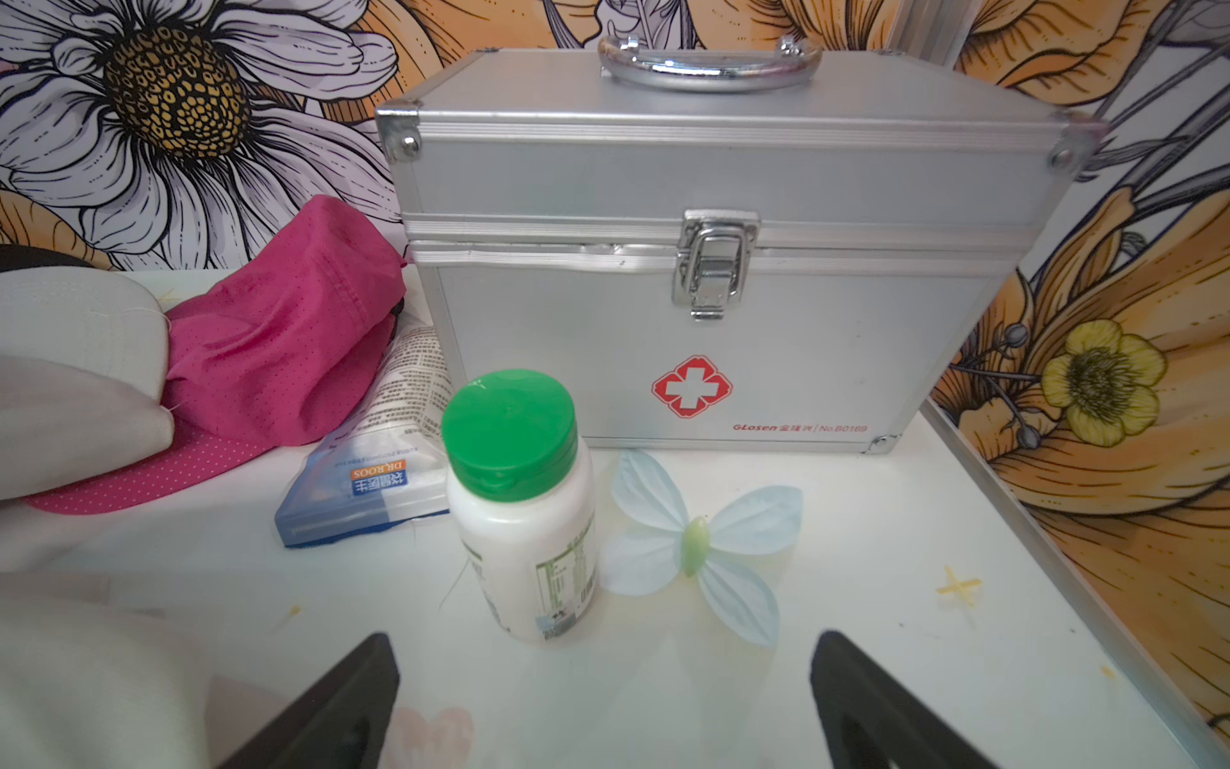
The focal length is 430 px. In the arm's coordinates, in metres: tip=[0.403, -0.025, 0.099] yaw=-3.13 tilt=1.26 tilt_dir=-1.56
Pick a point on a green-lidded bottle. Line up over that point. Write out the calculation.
Green-lidded bottle: pixel (526, 527)
Going straight down, the gripper lands at: (607, 739)
Error right in the image ≈ -0.024 m
Error up in the image ≈ 0.034 m
Image right, in the arm's axes = (cos(yaw), sin(yaw)) = (cos(-3.13), sin(-3.13)) = (-1.000, -0.012)
Image up, in the arm's axes = (-sin(yaw), cos(yaw)) = (0.012, -1.000)
Move = error right * image right + error up * image up = -0.024 * (-1.000, -0.012) + 0.034 * (0.012, -1.000) = (0.024, -0.034) m
Target = tip + move = (0.403, -0.025) + (0.024, -0.034) = (0.427, -0.059) m
Distance to move = sqrt(0.024^2 + (-0.034)^2) = 0.042 m
Lined up already (within 0.02 m)? 0.042 >= 0.02, so no
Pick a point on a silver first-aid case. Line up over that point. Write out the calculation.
Silver first-aid case: pixel (731, 318)
Going straight down, the gripper lands at: (607, 739)
Error right in the image ≈ 0.059 m
Error up in the image ≈ 0.137 m
Image right, in the arm's axes = (cos(yaw), sin(yaw)) = (cos(-3.13), sin(-3.13)) = (-1.000, -0.012)
Image up, in the arm's axes = (-sin(yaw), cos(yaw)) = (0.012, -1.000)
Move = error right * image right + error up * image up = 0.059 * (-1.000, -0.012) + 0.137 * (0.012, -1.000) = (-0.057, -0.138) m
Target = tip + move = (0.403, -0.025) + (-0.057, -0.138) = (0.346, -0.163) m
Distance to move = sqrt((-0.057)^2 + (-0.138)^2) = 0.149 m
Lined up already (within 0.02 m)? 0.149 >= 0.02, so no
